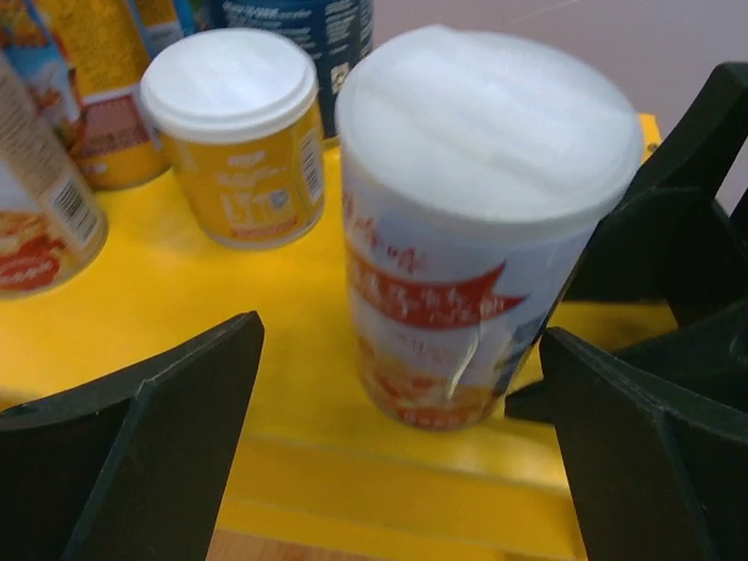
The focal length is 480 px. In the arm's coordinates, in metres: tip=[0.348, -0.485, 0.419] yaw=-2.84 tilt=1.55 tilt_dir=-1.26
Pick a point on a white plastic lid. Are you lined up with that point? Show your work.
White plastic lid: at (225, 86)
Going straight down, the gripper lands at: (398, 329)
Offset right in the picture ≈ -0.067 m
Offset up in the picture ≈ 0.083 m
Picture right, in the arm's axes = (cos(yaw), sin(yaw)) = (cos(-2.84), sin(-2.84)) = (-0.955, -0.297)
Picture up, in the arm's axes = (-sin(yaw), cos(yaw)) = (0.297, -0.955)
Move = offset right × picture right + offset up × picture up = -0.067 × (-0.955, -0.297) + 0.083 × (0.297, -0.955) = (0.089, -0.059) m
Goal = tip + move = (0.348, -0.485) + (0.089, -0.059) = (0.437, -0.544) m
Distance to move = √(0.089² + (-0.059)²) = 0.107 m
Lined up (within 0.02 m)? 0.107 ≥ 0.02, so no
